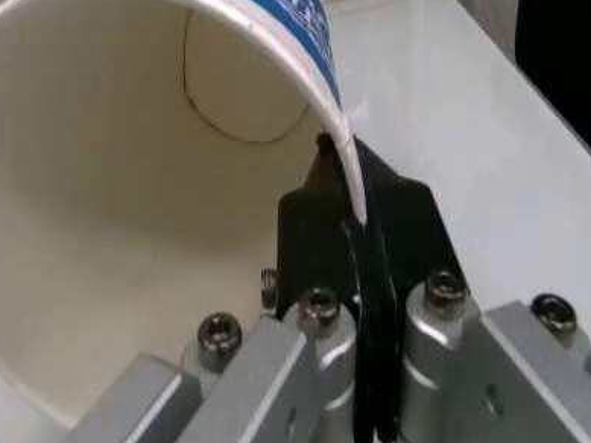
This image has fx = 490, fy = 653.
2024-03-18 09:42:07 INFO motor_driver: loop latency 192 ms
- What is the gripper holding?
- The rim of a paper cup
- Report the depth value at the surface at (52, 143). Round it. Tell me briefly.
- Approximately 14 cm.
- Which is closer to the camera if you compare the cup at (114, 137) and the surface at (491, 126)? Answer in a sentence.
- The cup at (114, 137) sits closer.
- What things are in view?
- Paper cup, gripper, white surface
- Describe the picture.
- A gripper with black fingertips and grey metal links pinches the rim of a white and blue paper cup above a white surface.
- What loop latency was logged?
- The logged loop latency was 192 ms.
